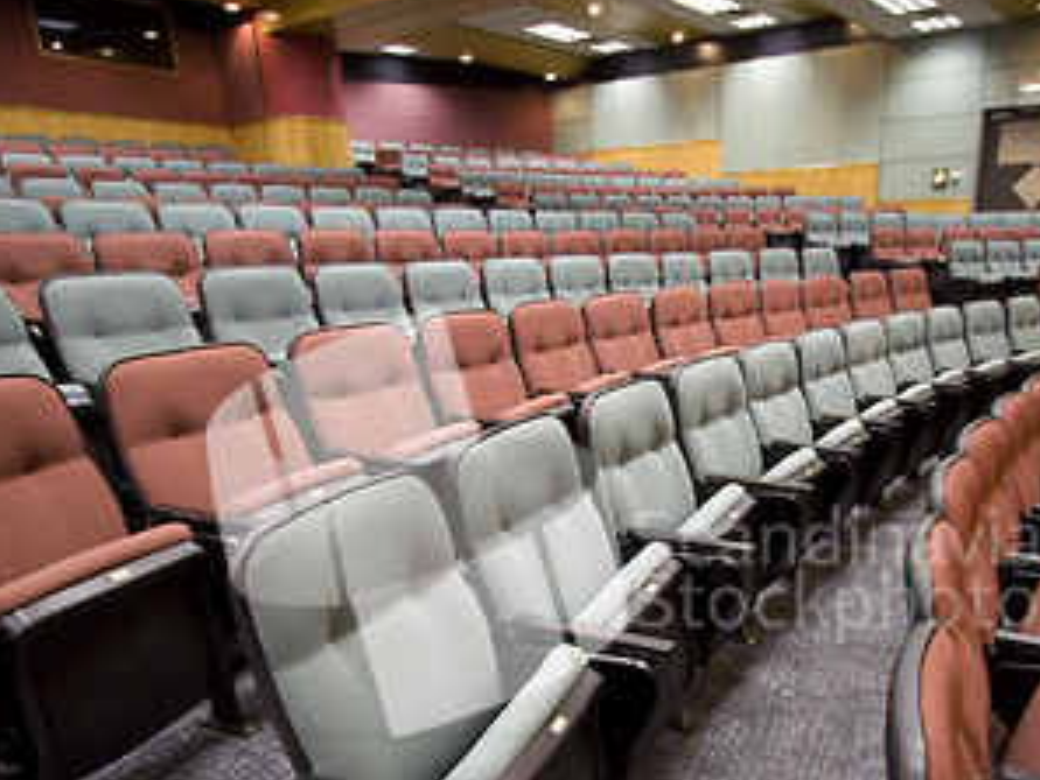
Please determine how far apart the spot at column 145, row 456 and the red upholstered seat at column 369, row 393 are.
about 0.76 m
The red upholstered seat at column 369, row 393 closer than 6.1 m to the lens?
yes
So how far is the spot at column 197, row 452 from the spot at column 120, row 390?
about 0.22 m
